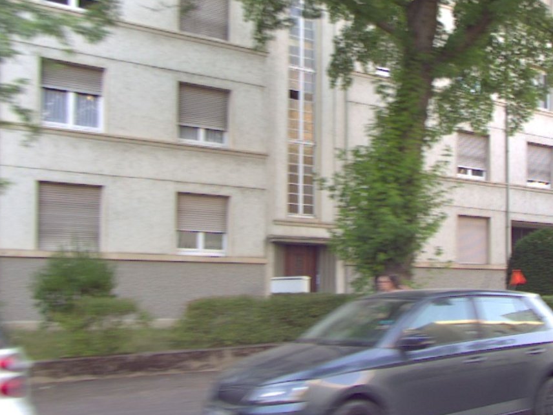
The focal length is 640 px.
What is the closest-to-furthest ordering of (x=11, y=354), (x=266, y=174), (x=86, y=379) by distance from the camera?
(x=11, y=354) < (x=86, y=379) < (x=266, y=174)

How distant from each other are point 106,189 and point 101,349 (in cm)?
806

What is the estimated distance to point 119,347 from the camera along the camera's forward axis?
33.3ft

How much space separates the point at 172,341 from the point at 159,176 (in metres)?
7.90

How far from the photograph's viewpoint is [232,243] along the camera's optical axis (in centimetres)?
1869

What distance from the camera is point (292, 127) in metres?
20.7

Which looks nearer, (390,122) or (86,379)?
(86,379)

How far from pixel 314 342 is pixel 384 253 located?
5.76m

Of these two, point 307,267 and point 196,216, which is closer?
point 196,216

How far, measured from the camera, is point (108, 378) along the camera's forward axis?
9334mm

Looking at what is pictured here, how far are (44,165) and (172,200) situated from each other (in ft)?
11.1

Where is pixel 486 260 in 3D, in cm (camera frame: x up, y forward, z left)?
(-186, 2309, -783)

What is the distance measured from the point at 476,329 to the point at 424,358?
26.6 inches

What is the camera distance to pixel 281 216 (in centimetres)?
1957

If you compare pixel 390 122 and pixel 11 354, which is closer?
pixel 11 354

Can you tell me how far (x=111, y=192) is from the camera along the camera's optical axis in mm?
17314

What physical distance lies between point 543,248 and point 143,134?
36.7 ft

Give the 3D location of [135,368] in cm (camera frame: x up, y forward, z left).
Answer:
(-240, 985, 217)

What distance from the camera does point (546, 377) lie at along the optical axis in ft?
19.9

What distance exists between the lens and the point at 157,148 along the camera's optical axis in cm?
1796

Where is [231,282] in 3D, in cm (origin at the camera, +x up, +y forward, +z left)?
(-209, 1852, 129)

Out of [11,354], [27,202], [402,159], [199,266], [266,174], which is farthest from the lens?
[266,174]

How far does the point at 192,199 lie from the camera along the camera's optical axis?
18.5m
